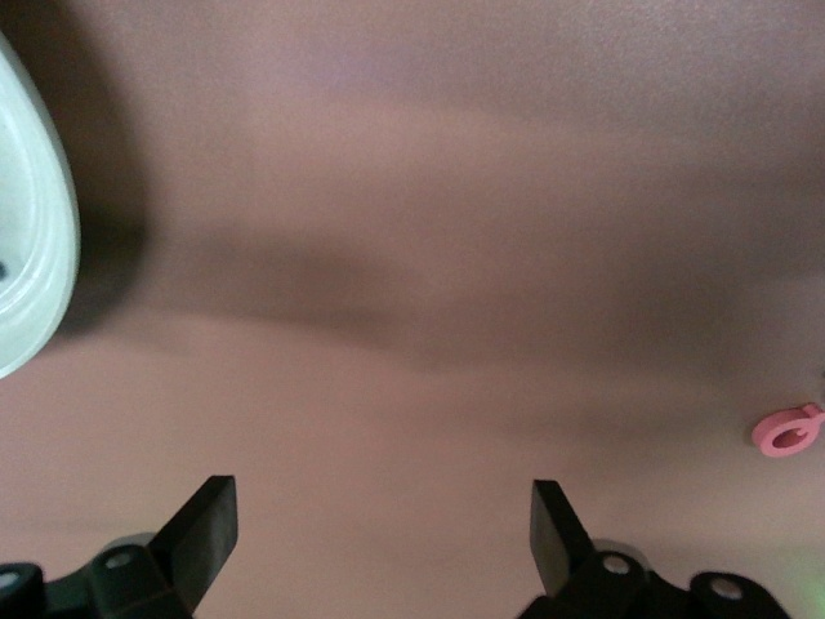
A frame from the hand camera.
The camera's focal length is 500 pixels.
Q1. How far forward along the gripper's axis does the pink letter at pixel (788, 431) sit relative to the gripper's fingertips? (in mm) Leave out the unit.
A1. 125

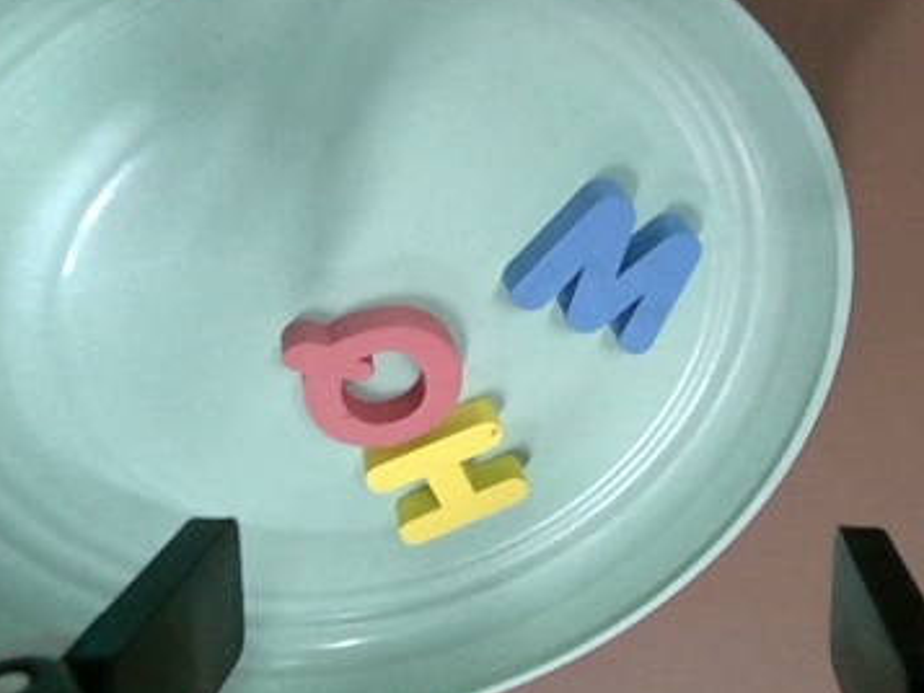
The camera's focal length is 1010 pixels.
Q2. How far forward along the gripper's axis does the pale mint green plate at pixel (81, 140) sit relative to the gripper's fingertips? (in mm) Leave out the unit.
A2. 16

